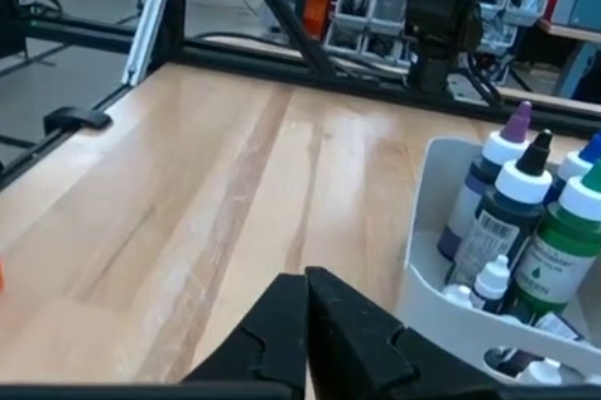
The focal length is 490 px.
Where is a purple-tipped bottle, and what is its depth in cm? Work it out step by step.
Location: (505, 144)
Opposite edges: (438, 246), (530, 107)
Size in pixels = sqrt((530 - 438)**2 + (246 - 107)**2) = 167 px
Physical size ~ 11.6 cm
Distance from the camera = focal length * physical size / size in pixels = 490 * 11.6 / 167 = 34.0 cm
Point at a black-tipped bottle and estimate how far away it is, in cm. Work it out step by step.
Location: (510, 213)
Opposite edges: (480, 270), (549, 132)
Size in pixels = sqrt((549 - 480)**2 + (270 - 132)**2) = 154 px
Physical size ~ 9.1 cm
Distance from the camera = focal length * physical size / size in pixels = 490 * 9.1 / 154 = 29.0 cm
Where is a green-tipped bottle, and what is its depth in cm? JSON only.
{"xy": [573, 231], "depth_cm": 27.4}
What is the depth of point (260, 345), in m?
0.069
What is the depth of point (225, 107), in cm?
56.6
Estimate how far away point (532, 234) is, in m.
0.291
